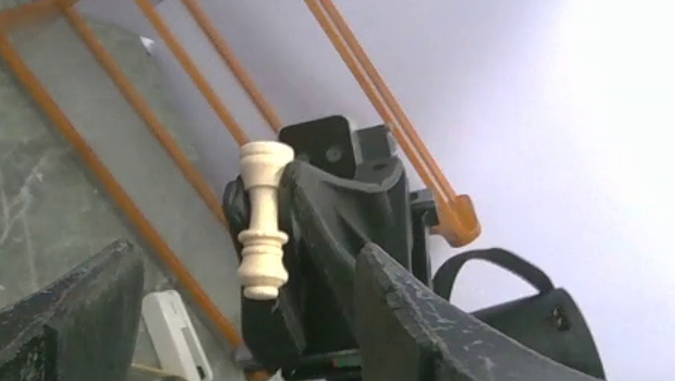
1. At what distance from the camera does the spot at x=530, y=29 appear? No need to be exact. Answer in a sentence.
The estimated depth of the spot at x=530, y=29 from the camera is 0.85 meters.
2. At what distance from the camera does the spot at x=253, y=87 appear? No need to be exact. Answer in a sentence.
The estimated depth of the spot at x=253, y=87 from the camera is 0.78 meters.
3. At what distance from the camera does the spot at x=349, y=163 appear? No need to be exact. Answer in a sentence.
The estimated depth of the spot at x=349, y=163 from the camera is 0.34 meters.
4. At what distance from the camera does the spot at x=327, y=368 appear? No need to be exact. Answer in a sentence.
The estimated depth of the spot at x=327, y=368 from the camera is 0.26 meters.
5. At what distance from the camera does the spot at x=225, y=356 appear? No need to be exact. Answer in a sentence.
The estimated depth of the spot at x=225, y=356 from the camera is 0.73 meters.
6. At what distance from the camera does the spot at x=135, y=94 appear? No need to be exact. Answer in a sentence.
The estimated depth of the spot at x=135, y=94 from the camera is 0.80 meters.
